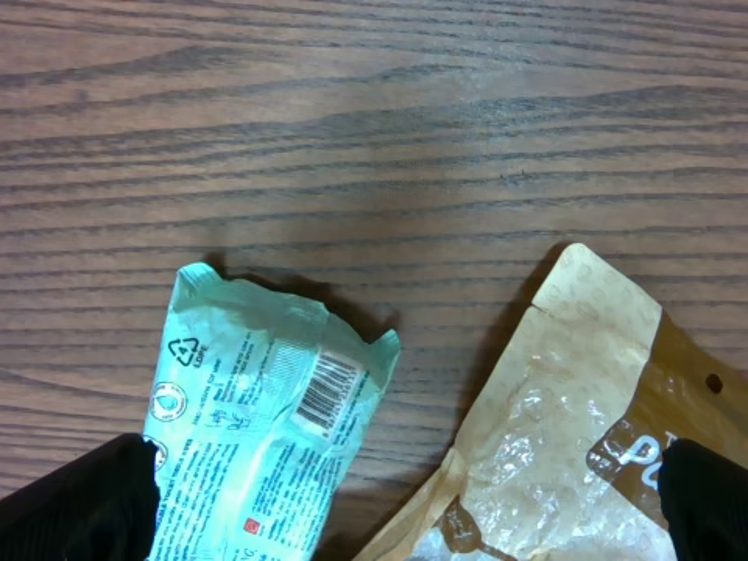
the green packet at (270, 379) side relative to gripper (left/right):
Left
measured fingertip distance to the small white barcode label at (338, 373):
0.078 metres
the green packet at (270, 379) offset from fingertips along pointing direction:
0.065 metres
